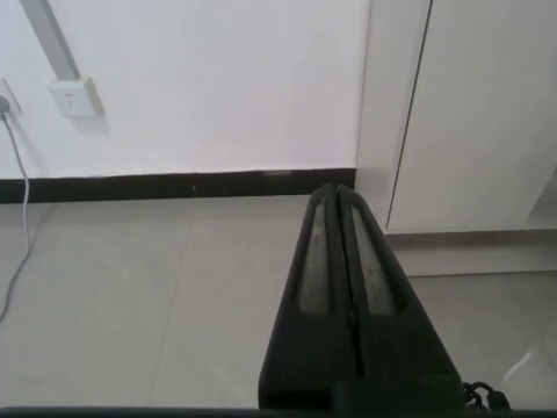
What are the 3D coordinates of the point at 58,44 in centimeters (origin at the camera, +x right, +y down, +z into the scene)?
(-32.8, -24.6, 59.4)

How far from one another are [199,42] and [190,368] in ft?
1.599

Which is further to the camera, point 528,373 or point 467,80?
point 528,373

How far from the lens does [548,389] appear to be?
492mm

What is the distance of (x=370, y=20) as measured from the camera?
554 mm

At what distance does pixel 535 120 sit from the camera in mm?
419

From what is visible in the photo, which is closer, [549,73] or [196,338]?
[549,73]

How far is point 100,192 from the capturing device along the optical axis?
0.786 m

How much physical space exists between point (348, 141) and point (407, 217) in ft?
0.802

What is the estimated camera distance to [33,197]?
0.800 metres

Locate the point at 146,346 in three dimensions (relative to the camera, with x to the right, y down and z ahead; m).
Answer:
(-0.194, 0.204, 0.574)

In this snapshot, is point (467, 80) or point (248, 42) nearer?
point (467, 80)

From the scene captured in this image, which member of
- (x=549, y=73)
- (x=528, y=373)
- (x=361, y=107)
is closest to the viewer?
(x=549, y=73)

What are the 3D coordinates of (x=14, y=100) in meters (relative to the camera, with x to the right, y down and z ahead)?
(-0.440, -0.181, 0.667)

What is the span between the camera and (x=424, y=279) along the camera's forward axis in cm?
63.2

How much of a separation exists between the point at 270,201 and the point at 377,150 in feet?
0.982

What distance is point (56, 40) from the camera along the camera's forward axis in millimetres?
590

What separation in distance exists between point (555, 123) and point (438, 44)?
19.0 cm

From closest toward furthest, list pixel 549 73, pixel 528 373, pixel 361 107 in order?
1. pixel 549 73
2. pixel 528 373
3. pixel 361 107

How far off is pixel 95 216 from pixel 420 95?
2.130 feet

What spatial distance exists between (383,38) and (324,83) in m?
0.166

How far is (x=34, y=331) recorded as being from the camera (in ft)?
1.987

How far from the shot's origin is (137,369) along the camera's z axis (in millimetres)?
551
